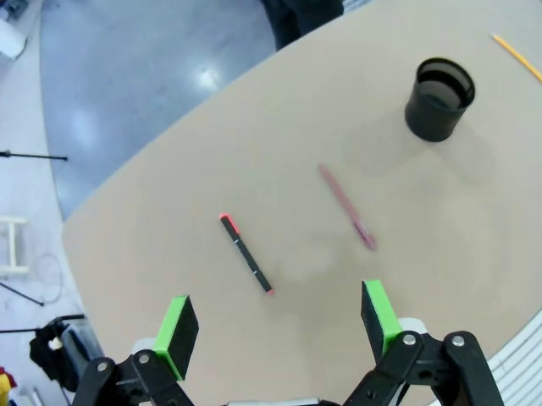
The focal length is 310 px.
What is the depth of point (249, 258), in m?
0.428
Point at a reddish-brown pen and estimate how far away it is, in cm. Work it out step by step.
Pixel: (347, 207)
Endpoints: (321, 164), (374, 249)
Apparent span = sqrt((374 - 321)**2 + (249 - 164)**2) = 100 px
Physical span ~ 14.3 cm
Depth = focal length * physical span / apparent span = 310 * 14.3 / 100 = 44.3 cm
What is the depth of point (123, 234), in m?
0.499
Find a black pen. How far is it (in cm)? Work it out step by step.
Pixel: (246, 255)
Endpoints: (222, 213), (270, 292)
Apparent span = sqrt((270 - 222)**2 + (292 - 213)**2) = 92 px
Physical span ~ 13.4 cm
Depth = focal length * physical span / apparent span = 310 * 13.4 / 92 = 45.2 cm
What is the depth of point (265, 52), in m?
1.603
